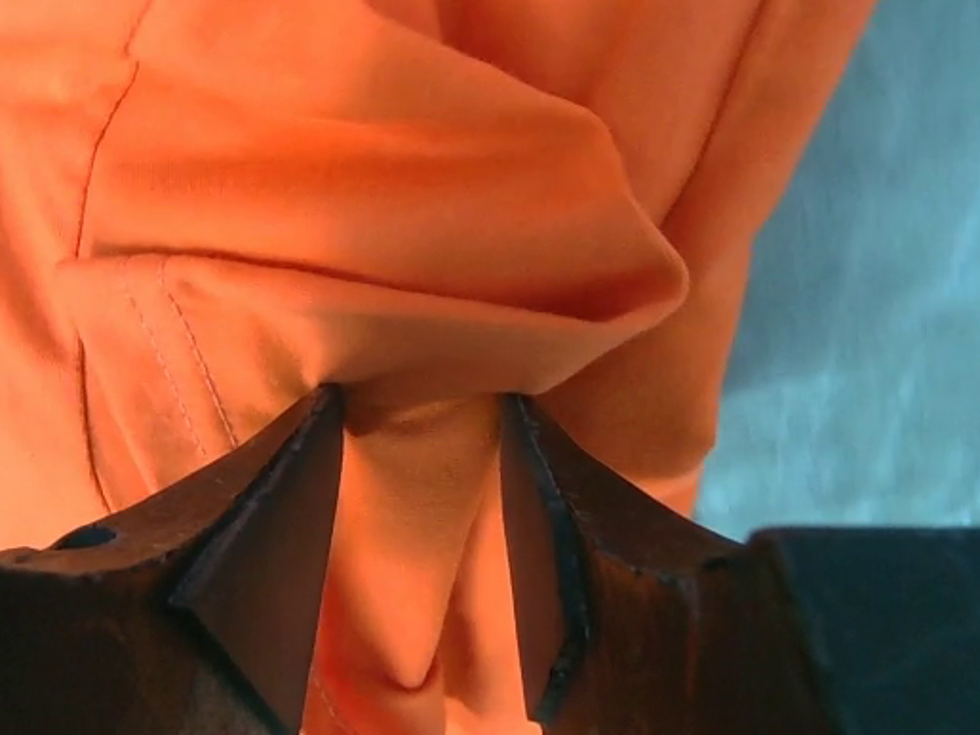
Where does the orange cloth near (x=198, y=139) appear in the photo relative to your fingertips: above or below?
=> The orange cloth near (x=198, y=139) appears above the fingertips in the photo.
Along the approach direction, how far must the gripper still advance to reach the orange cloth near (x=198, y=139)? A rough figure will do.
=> 1 in ahead.
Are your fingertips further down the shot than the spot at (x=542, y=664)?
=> No.
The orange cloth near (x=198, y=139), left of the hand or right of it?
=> I'm going with left.
